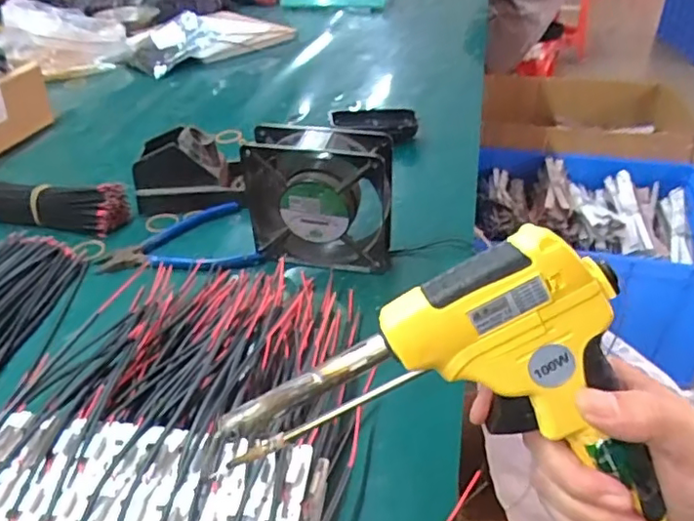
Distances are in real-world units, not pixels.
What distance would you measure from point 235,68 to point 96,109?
0.28 m

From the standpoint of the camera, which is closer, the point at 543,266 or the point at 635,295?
the point at 543,266

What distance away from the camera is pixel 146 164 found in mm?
588

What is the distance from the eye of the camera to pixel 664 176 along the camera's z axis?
167.1cm

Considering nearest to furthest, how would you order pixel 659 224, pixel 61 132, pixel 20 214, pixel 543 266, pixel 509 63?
pixel 543 266
pixel 20 214
pixel 61 132
pixel 659 224
pixel 509 63

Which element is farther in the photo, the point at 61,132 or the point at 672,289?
the point at 672,289

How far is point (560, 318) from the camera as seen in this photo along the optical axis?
235mm

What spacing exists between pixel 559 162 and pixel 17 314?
1.54 m

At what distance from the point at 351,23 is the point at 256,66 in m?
0.28

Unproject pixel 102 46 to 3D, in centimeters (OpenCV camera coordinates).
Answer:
(-44.8, -39.2, 104.8)

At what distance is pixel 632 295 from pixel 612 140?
2.053 ft

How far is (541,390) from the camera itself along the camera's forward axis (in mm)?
244

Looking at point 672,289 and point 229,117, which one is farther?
point 672,289

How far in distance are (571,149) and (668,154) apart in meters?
0.26

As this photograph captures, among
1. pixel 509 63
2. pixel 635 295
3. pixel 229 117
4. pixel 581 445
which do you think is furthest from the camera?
pixel 509 63

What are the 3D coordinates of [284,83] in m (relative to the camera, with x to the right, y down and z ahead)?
(-0.101, -0.286, 0.934)

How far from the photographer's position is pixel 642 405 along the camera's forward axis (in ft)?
0.77

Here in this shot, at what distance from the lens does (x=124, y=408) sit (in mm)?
355

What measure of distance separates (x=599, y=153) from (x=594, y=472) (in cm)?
162.6

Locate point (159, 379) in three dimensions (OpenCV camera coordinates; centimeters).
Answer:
(-12.2, 7.7, 37.3)

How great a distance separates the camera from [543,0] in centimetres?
221.2

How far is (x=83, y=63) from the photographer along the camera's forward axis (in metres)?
1.01

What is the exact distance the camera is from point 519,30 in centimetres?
216.8
